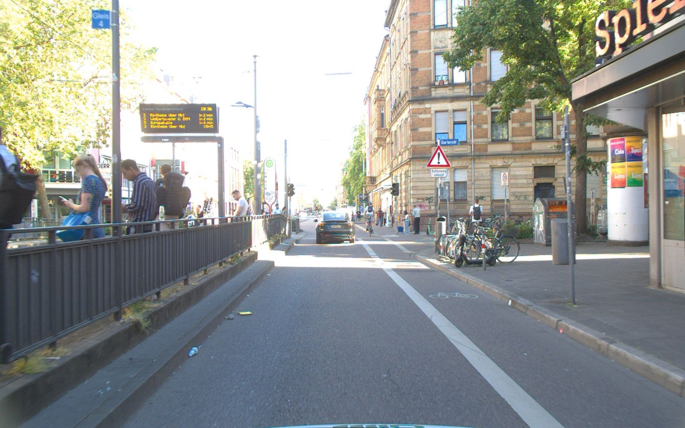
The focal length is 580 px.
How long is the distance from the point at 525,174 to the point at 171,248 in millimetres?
32531

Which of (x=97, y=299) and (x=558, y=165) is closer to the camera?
(x=97, y=299)

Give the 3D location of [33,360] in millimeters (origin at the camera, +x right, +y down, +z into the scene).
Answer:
(-2241, 1014, 4097)

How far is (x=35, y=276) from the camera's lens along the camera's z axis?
4219mm

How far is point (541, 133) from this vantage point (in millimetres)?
37396

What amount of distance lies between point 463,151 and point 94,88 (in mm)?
25581

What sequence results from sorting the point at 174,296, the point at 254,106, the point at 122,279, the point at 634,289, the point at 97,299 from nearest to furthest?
the point at 97,299 → the point at 122,279 → the point at 174,296 → the point at 634,289 → the point at 254,106

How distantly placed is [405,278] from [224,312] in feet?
19.6

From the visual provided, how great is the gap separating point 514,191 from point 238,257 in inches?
1096

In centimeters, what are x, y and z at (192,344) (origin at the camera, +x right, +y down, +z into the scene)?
(-170, 140, 633)

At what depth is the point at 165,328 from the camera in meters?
6.92

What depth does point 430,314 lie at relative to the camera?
8.65m

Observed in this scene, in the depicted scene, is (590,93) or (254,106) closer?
(590,93)

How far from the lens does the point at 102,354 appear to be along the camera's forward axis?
4.94 m

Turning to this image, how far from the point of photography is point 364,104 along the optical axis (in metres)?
79.8

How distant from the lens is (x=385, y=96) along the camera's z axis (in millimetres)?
54132

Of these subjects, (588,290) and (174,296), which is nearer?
(174,296)

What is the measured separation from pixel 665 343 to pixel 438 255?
41.8 ft

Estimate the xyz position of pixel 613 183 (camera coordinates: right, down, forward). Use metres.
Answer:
(9.79, -0.94, 21.22)

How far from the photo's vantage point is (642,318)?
739cm

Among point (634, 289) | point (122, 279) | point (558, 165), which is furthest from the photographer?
point (558, 165)

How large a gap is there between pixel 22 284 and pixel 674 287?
939 centimetres

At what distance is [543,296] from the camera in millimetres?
9377
